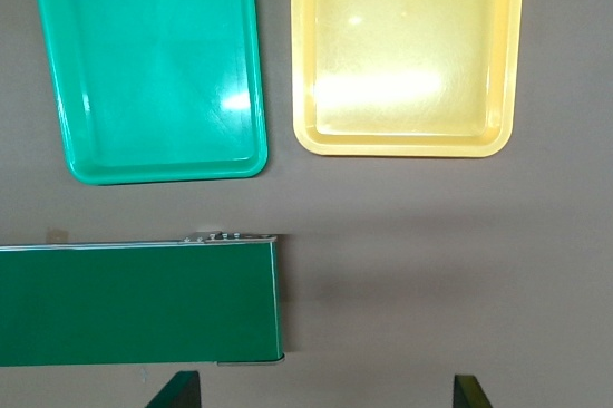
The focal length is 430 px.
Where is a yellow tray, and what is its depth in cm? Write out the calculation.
Location: (407, 59)
Edge pixels: (292, 58), (517, 58)
Size in the image = 517 - 292 = 225 px
Real size ≈ 26.7 cm
Depth = focal length * real size / size in the image = 430 * 26.7 / 225 = 51.0 cm
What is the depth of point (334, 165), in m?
0.55
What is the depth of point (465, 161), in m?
0.55
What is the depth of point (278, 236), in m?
0.57
